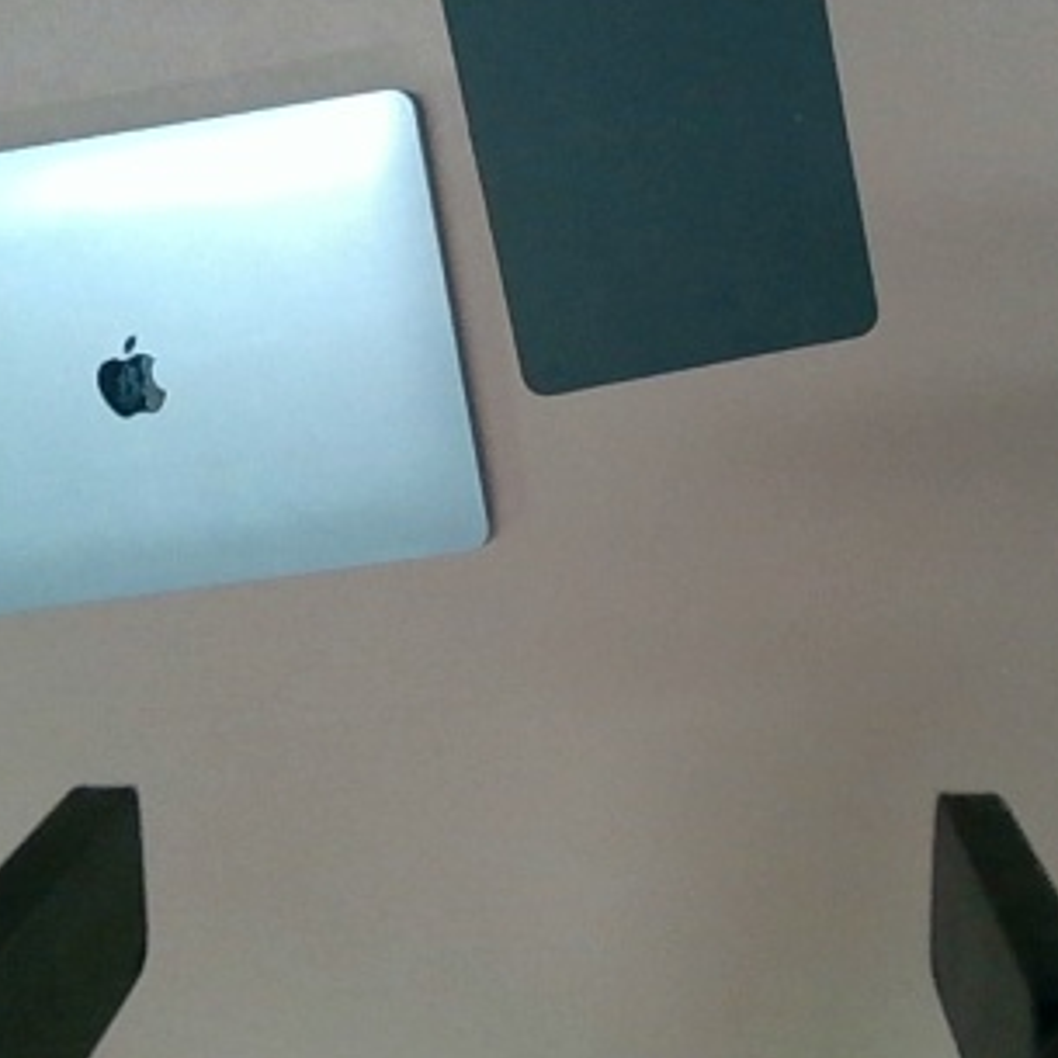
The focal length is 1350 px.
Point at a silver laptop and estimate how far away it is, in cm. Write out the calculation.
Position in the image: (119, 365)
Edge pixels: (86, 138), (158, 591)
Size in pixels = √((158 − 86)² + (591 − 138)²) = 459 px
True size ≈ 21.2 cm
Depth = focal length × true size ÷ size in pixels = 1350 × 21.2 ÷ 459 = 62.4 cm
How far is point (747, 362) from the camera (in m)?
0.617
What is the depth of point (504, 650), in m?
0.644
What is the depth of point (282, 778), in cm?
65.8
